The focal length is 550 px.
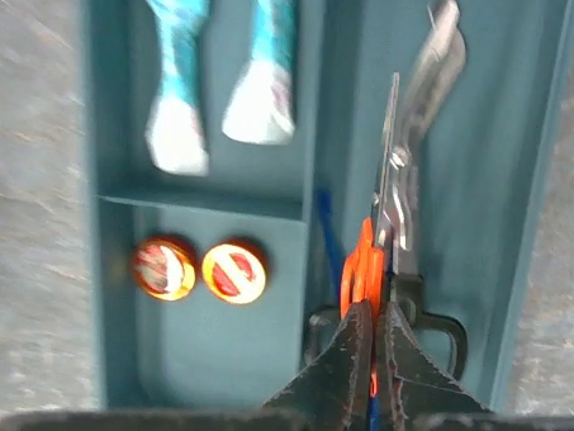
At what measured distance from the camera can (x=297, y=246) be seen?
0.725 ft

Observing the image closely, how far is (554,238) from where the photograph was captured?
0.645ft

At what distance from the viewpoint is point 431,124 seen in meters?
0.20

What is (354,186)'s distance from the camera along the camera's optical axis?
0.21 m

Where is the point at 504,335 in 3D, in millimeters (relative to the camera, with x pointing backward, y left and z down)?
(-208, -88, 48)

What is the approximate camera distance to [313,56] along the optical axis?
0.617ft

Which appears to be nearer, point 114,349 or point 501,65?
point 501,65

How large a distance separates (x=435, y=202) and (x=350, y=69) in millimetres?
58

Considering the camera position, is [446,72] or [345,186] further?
[345,186]

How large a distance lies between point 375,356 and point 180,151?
0.447ft

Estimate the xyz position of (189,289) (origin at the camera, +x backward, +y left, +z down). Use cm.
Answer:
(-22.9, 3.8, 3.0)

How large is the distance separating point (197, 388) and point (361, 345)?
15.9 centimetres

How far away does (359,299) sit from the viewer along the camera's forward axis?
5.58 inches

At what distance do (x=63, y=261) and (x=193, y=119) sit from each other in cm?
8.9

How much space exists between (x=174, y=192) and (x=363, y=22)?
95 mm

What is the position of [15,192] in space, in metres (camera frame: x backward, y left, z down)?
(-0.245, 0.108, -0.009)

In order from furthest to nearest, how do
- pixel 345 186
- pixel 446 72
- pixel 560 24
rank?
pixel 345 186, pixel 446 72, pixel 560 24

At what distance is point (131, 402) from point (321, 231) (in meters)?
0.11

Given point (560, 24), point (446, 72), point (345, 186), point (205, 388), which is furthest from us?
point (205, 388)

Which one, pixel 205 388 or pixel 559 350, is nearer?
pixel 559 350

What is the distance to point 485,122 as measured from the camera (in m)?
0.19

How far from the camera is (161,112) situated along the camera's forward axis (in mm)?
209

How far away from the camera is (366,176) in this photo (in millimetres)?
208
